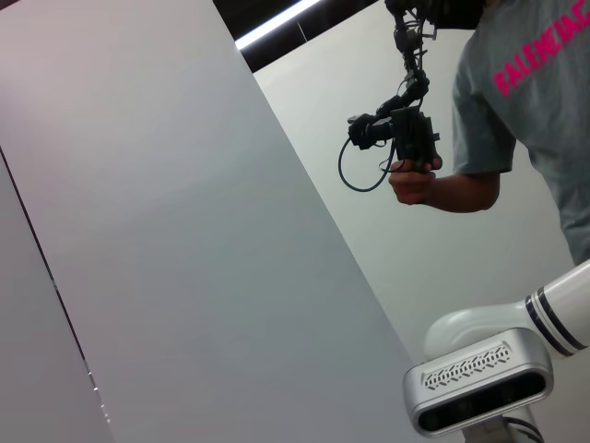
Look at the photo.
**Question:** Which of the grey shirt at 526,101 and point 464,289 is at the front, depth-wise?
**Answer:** grey shirt at 526,101

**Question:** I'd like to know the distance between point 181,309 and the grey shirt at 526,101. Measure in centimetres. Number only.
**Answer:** 61.3

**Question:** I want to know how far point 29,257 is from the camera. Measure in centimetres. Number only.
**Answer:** 83.6

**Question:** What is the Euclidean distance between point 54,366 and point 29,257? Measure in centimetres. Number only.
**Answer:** 17.2

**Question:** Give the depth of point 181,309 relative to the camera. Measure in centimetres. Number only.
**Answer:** 80.7

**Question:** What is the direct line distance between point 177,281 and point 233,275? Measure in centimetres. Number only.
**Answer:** 8.5

